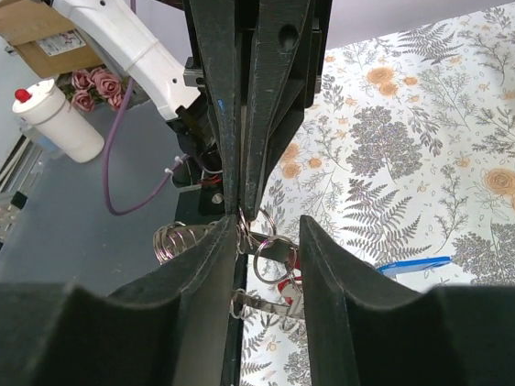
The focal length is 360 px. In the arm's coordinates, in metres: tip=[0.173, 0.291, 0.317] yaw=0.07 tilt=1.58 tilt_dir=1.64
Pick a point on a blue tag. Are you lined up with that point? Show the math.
Blue tag: at (393, 269)
Going straight down, the gripper lands at: (356, 378)
Offset right in the image ~ 0.059 m
Offset up in the image ~ 0.110 m
Image right, in the arm's axes = (cos(yaw), sin(yaw)) = (cos(0.07), sin(0.07)) = (0.998, 0.070)
Image up, in the arm's axes = (-sin(yaw), cos(yaw)) = (-0.070, 0.998)
Move = offset right * image right + offset up * image up = 0.059 * (0.998, 0.070) + 0.110 * (-0.070, 0.998) = (0.051, 0.114) m
Target = tip + move = (0.173, 0.291) + (0.051, 0.114) = (0.224, 0.405) m
Length of the move = sqrt(0.051**2 + 0.114**2) = 0.125 m
Lined up (within 0.02 m)? 0.125 >= 0.02, so no
